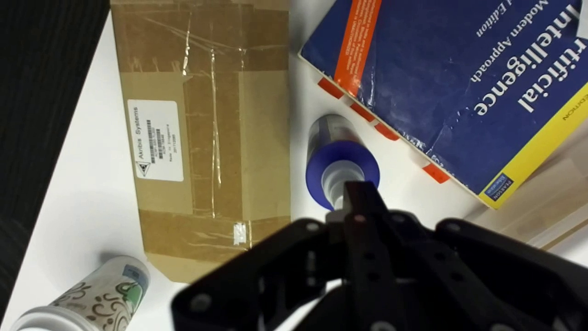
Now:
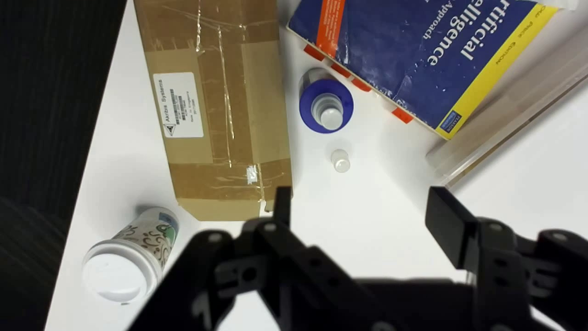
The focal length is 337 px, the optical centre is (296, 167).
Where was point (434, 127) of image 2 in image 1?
[477, 192]
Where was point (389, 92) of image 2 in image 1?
[422, 144]
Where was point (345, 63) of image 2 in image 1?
[369, 105]
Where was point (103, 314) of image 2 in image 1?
out of view
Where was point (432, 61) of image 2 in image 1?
[480, 110]
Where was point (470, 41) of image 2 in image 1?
[531, 89]
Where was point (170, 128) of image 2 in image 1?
[143, 166]
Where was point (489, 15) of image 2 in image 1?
[558, 59]
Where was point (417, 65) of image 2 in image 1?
[460, 113]
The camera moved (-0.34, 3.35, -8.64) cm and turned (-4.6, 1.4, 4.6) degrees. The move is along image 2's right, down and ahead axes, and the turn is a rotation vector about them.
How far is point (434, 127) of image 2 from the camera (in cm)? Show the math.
In image 1: (477, 192)
Lens distortion: small
Without the rotation = (477, 192) rotated by (4.6, -1.4, -4.6) degrees = (467, 151)
Parallax in x = 467 - 434 = 33 px
Pixels from centre = 467 - 296 = 171 px
Depth = (focal length * move right - pixels from centre * move ahead) / parallax = (337 * (-0.34) - 171 * (-8.64)) / 33 = (-114.58 - (-1477.44)) / 33 = 1362.86 / 33 = 41.3 cm
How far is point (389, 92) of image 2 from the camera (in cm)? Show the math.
In image 1: (422, 144)
Lens distortion: small
Without the rotation = (422, 144) rotated by (4.6, -1.4, -4.6) degrees = (411, 107)
Parallax in x = 411 - 389 = 22 px
Pixels from centre = 411 - 296 = 115 px
Depth = (focal length * move right - pixels from centre * move ahead) / parallax = (337 * (-0.34) - 115 * (-8.64)) / 22 = (-114.58 - (-993.6)) / 22 = 879.02 / 22 = 40.0 cm
